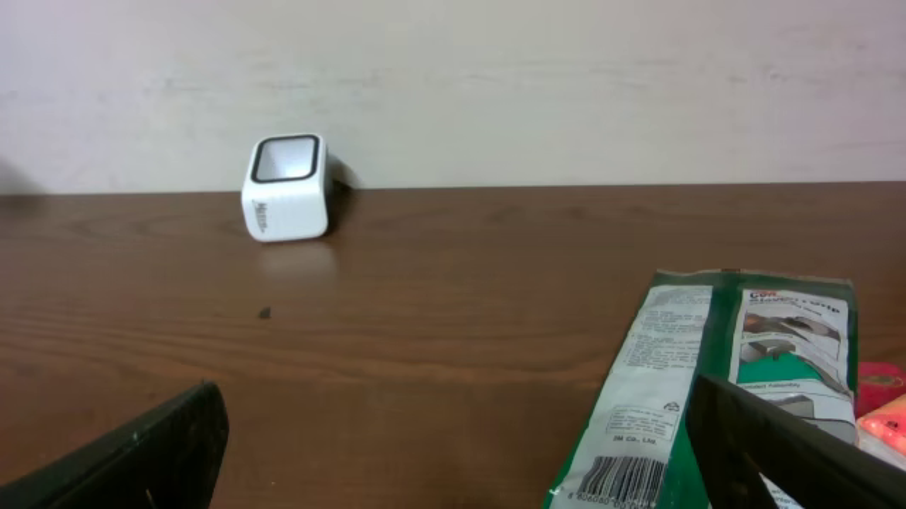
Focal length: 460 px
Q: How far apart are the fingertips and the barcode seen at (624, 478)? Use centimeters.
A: around 16.9 centimetres
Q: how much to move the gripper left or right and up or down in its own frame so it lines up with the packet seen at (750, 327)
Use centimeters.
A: right 19.2 centimetres, then down 9.4 centimetres
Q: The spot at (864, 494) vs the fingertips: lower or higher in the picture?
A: lower
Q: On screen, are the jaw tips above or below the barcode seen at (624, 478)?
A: above
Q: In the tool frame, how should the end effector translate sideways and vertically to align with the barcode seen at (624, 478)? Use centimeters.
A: right 8.5 centimetres, then down 12.0 centimetres
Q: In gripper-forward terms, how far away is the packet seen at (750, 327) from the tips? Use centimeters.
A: around 17.5 centimetres
